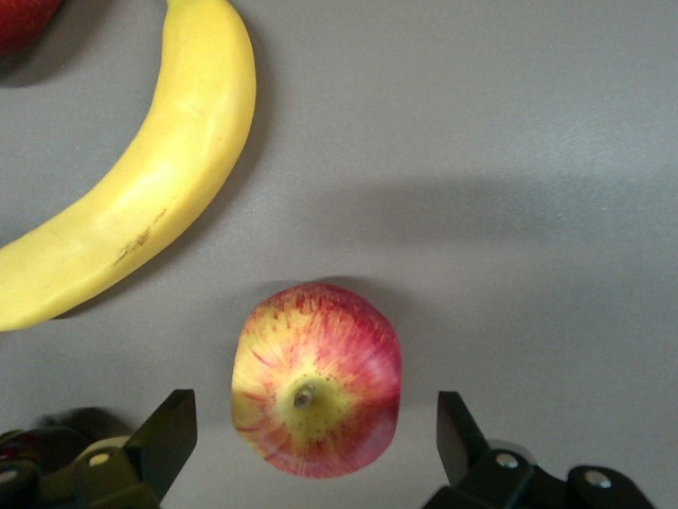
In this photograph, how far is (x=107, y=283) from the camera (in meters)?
0.174

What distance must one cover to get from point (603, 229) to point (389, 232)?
4.03 inches

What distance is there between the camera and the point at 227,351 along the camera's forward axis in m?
0.207

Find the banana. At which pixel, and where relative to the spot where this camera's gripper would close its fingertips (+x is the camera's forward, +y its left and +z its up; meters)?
(138,180), offset (-0.006, 0.069, 0.093)

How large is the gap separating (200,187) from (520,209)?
0.475 ft

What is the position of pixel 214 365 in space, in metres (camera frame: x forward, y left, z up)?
(0.208, 0.065, -0.054)

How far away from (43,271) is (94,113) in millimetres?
79

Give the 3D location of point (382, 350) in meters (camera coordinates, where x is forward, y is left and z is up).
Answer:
(0.148, -0.015, -0.033)

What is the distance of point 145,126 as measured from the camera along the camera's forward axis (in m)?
0.160

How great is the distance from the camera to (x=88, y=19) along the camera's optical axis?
0.188 meters

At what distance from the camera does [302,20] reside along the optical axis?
186 mm

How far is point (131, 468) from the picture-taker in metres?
0.102

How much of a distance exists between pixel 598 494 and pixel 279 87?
18.6 centimetres

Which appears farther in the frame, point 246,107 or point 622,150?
point 622,150

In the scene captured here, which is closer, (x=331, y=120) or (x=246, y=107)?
(x=246, y=107)

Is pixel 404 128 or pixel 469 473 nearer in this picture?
pixel 469 473

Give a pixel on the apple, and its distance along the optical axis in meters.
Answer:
(316,379), 0.143 meters

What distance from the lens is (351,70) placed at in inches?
7.39

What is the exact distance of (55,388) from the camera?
0.211 metres
